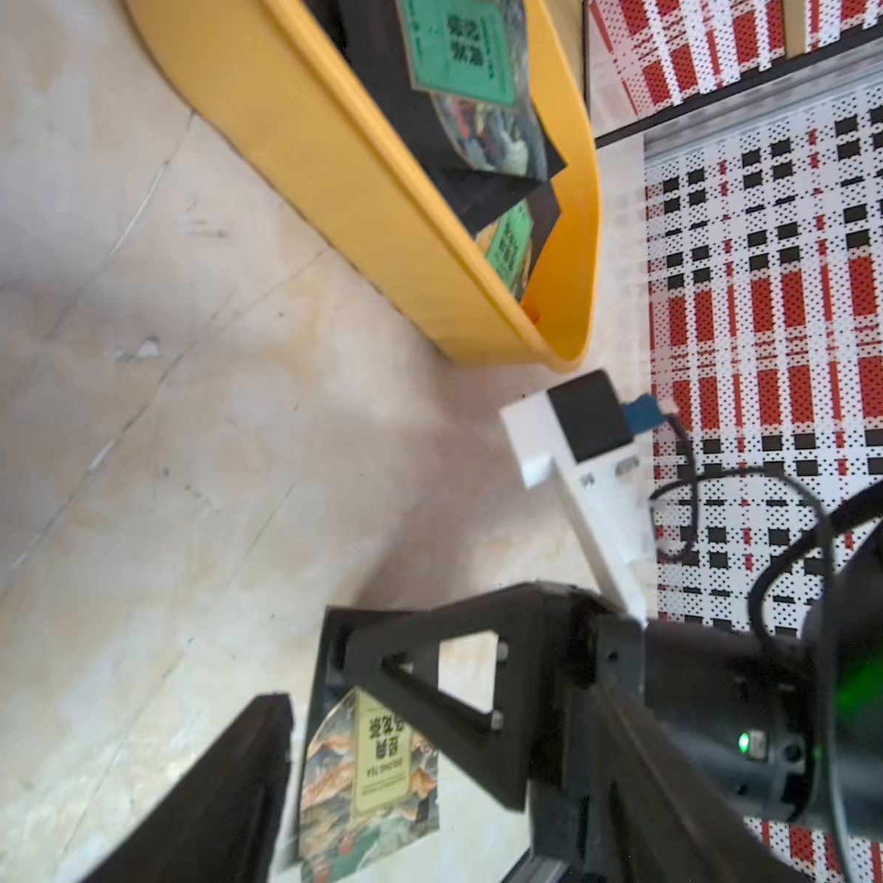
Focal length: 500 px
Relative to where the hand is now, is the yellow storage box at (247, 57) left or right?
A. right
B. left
B. left
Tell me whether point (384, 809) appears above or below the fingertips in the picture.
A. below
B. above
A. below
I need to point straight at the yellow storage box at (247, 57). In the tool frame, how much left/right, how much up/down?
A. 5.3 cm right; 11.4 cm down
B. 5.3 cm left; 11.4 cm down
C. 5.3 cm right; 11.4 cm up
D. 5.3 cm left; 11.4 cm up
D. 5.3 cm left; 11.4 cm up
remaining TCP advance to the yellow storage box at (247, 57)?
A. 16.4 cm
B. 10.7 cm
B. 10.7 cm
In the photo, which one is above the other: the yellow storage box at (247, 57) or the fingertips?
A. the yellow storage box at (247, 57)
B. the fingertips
A. the yellow storage box at (247, 57)
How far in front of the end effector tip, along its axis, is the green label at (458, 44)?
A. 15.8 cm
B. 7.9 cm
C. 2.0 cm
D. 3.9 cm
A. 15.8 cm
